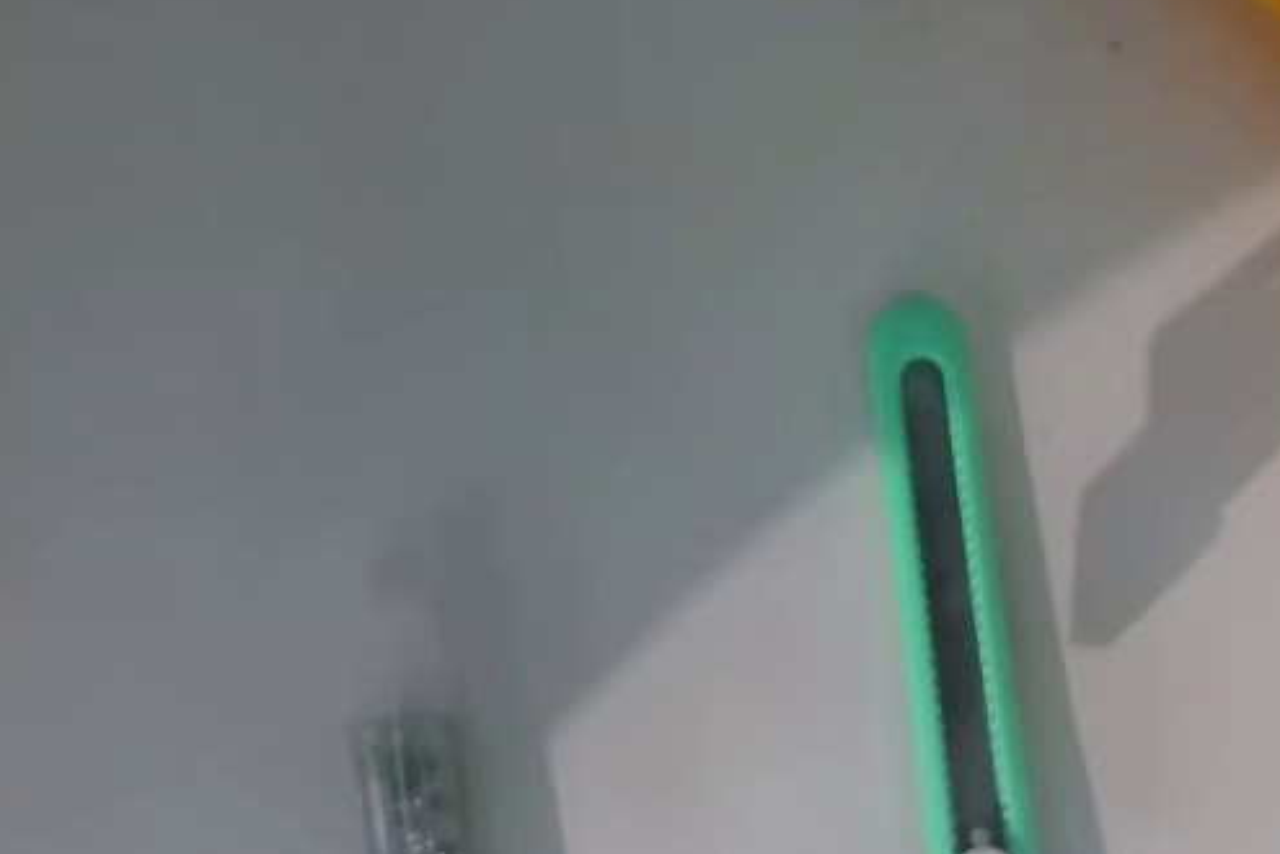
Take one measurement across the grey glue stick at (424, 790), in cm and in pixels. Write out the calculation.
Real size ≈ 1.5 cm
Edges: (362, 797), (463, 786)
Size in the image = √((463 − 362)² + (797 − 786)²) = 102 px
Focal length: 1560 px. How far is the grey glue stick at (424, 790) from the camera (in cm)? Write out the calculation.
Depth = focal length × real size / size in the image = 1560 × 1.5 / 102 = 22.9 cm
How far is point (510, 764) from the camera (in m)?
0.232
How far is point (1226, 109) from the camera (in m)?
0.247
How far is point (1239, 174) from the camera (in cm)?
24.5
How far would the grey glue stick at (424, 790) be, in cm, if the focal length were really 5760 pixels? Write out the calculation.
Depth = focal length × real size / size in the image = 5760 × 1.5 / 102 = 84.7 cm
